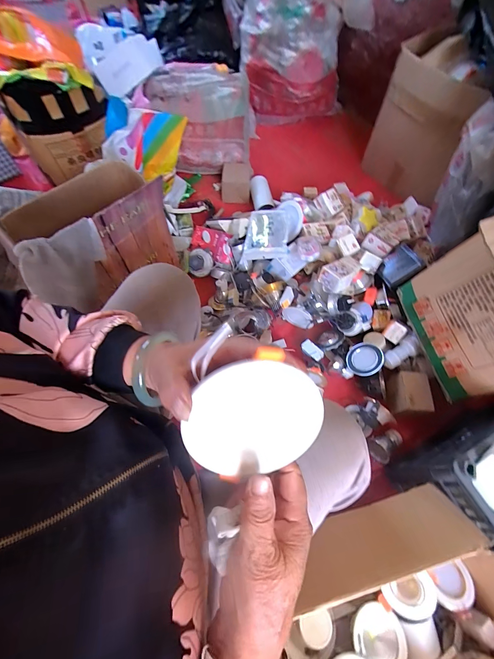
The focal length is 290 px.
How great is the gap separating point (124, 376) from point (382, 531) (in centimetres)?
52.8

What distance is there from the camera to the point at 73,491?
19.9cm

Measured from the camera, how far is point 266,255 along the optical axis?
2.959 ft

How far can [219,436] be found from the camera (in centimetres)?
21.6

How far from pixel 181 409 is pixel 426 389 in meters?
0.772

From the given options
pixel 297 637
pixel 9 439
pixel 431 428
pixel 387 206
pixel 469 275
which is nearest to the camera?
pixel 9 439

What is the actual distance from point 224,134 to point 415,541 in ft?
4.443

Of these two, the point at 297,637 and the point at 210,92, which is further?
the point at 210,92

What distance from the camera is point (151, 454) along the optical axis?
0.799 feet

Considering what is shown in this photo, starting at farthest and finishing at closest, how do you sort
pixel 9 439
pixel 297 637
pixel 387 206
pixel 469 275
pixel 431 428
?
pixel 387 206 → pixel 431 428 → pixel 469 275 → pixel 297 637 → pixel 9 439

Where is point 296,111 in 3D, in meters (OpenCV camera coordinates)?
(0.222, -0.984, 1.305)

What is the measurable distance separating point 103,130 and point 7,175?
61.5cm

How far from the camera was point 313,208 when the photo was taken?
3.367 feet

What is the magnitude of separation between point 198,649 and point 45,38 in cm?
183.8

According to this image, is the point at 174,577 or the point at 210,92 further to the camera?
the point at 210,92

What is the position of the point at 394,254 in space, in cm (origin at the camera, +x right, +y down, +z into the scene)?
(44.9, -22.7, 87.7)

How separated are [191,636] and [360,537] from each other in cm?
42.8

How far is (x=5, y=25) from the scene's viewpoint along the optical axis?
49.84 inches

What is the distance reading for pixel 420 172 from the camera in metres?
1.101

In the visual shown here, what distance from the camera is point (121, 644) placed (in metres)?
0.159

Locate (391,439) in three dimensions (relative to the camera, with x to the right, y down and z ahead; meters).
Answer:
(0.379, 0.288, 0.754)

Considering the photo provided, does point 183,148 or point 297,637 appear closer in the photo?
point 297,637

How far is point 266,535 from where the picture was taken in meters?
0.197
